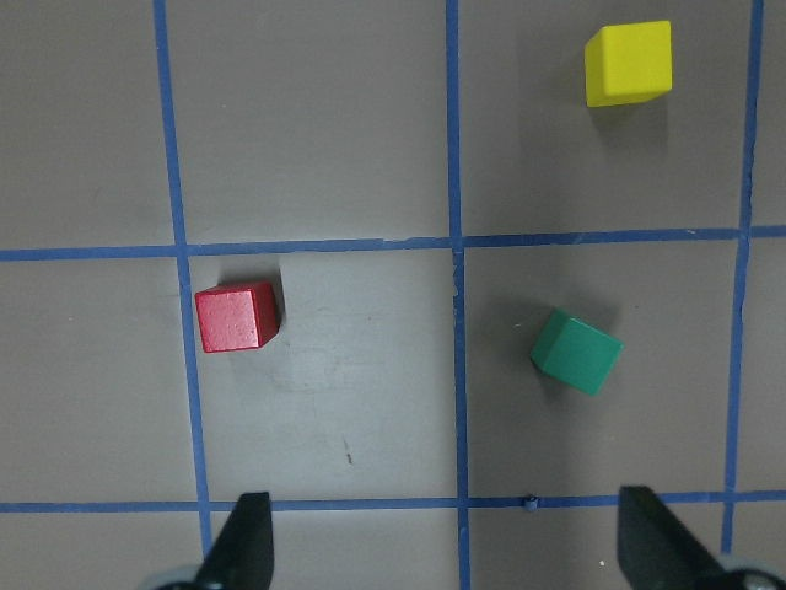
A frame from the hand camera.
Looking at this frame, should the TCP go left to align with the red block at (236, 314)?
Yep
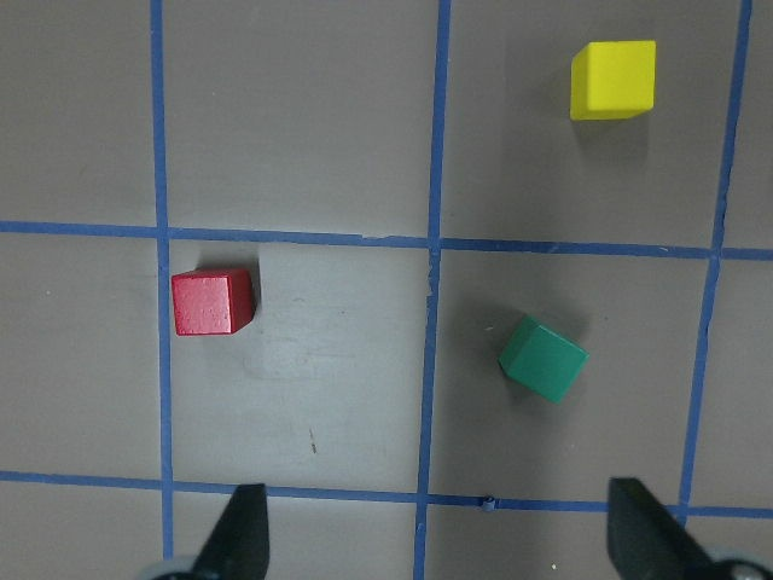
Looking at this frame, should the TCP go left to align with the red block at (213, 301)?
Yep
